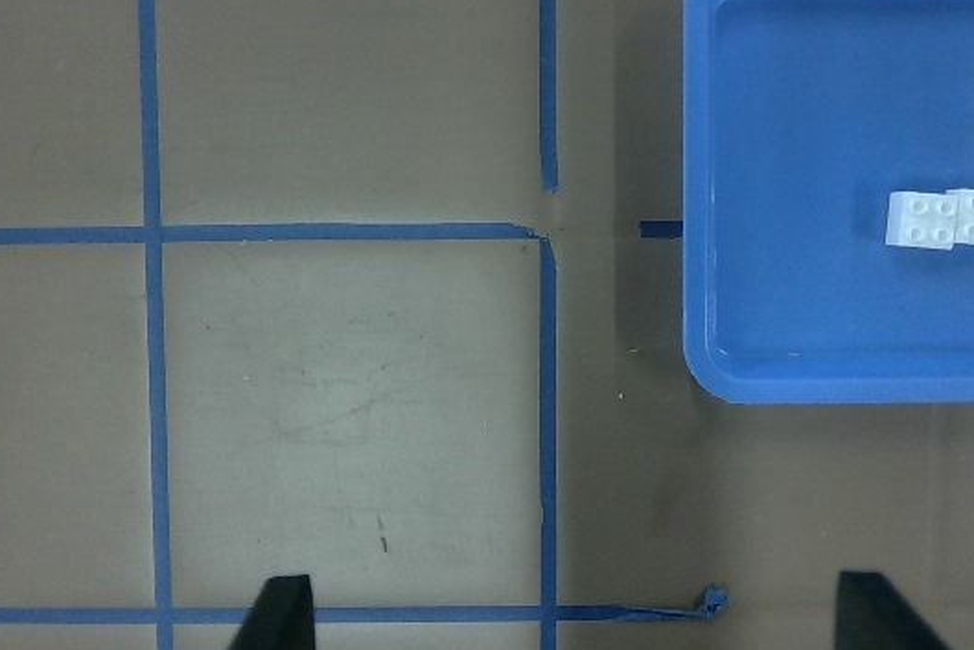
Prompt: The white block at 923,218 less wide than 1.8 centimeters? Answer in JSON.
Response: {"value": false}

